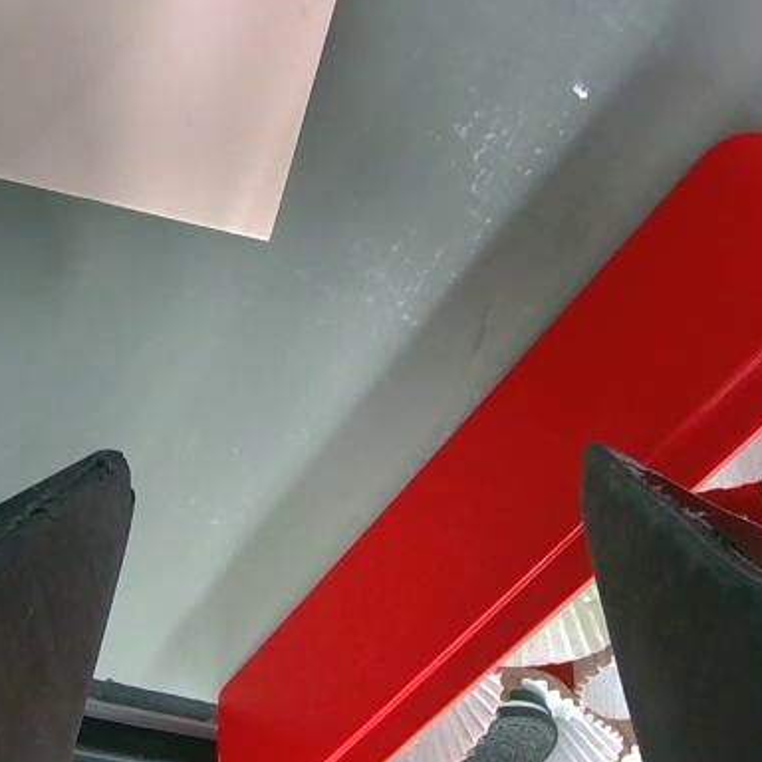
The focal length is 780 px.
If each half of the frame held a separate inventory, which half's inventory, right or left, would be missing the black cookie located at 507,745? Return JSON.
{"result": "left"}

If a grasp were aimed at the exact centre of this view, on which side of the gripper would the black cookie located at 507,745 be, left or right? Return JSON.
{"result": "right"}

